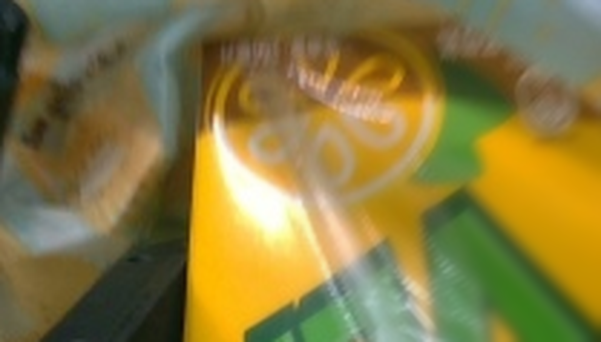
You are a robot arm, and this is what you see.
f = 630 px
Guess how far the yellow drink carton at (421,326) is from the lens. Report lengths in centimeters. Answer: Estimated at 8.3 centimeters.
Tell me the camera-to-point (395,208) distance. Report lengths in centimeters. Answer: About 9.1 centimeters.
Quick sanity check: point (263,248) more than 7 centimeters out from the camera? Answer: yes
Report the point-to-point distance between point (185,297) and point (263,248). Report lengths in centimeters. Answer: 1.4 centimeters
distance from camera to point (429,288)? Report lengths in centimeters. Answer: Its depth is about 8.5 centimeters.
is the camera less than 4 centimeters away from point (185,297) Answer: no
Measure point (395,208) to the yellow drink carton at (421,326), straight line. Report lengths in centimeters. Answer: That's roughly 1.8 centimeters.
